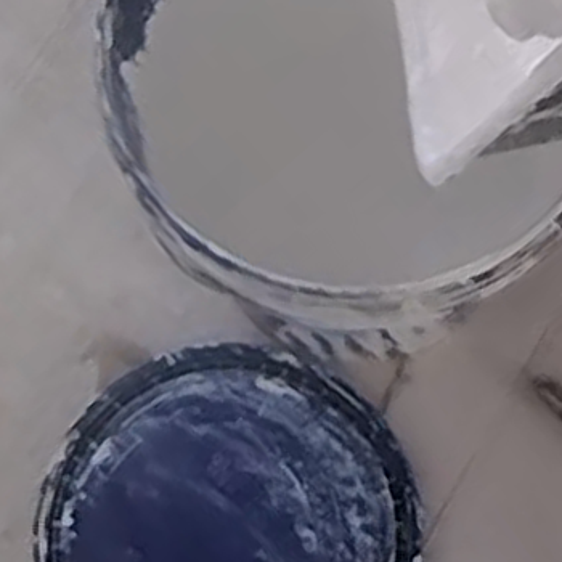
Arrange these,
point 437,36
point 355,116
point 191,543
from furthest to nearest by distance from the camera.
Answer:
1. point 191,543
2. point 355,116
3. point 437,36

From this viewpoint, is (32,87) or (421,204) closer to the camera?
(421,204)

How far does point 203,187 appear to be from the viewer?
836 millimetres

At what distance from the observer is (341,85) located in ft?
2.770

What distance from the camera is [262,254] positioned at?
85.2 centimetres

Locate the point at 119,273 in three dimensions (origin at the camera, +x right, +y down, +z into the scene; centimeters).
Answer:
(-14.5, -0.6, 102.8)

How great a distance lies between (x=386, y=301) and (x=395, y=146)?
0.233m

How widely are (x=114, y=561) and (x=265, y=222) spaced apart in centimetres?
31.7

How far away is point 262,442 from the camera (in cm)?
96.0

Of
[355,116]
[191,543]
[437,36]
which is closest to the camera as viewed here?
[437,36]

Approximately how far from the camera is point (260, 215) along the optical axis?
85.1 cm

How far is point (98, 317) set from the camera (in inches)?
40.04

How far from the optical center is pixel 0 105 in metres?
1.015

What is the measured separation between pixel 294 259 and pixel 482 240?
0.141 m

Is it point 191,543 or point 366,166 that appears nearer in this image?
point 366,166

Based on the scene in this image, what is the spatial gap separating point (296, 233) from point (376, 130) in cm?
9.7

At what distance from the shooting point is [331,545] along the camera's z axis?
3.082 feet

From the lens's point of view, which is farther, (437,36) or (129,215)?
(129,215)

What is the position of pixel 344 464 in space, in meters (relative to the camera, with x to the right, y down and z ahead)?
(0.053, 0.155, 0.956)

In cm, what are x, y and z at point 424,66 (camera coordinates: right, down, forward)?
(7.9, -11.8, 62.8)

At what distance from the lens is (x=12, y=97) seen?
1.016 m

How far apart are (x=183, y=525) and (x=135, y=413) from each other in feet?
0.340

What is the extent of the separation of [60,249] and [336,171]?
299mm
